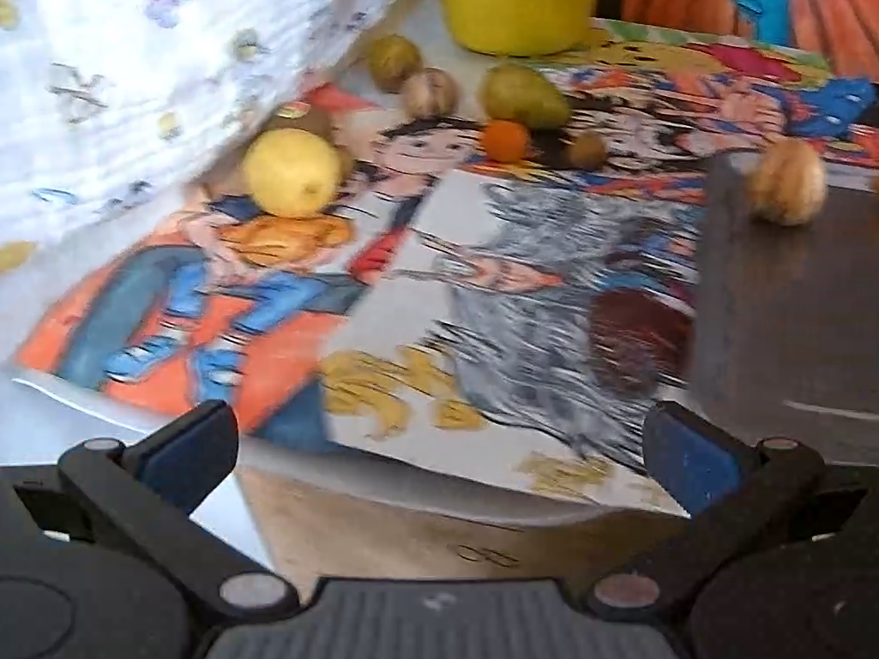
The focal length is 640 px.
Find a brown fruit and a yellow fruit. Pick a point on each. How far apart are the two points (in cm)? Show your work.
Brown fruit: at (785, 185), depth ≈ 33.6 cm
Yellow fruit: at (294, 173), depth ≈ 35.8 cm
Offset in the image plane ≈ 28.8 cm
Depth offset = 35.8 - 33.6 = 2.2 cm
Straight-line distance = √(offset in the image plane² + depth offset²) = √(28.8² + 2.2²) = 28.9 cm
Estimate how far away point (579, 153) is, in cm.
42.4
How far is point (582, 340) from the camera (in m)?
0.264
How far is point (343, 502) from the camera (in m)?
0.212
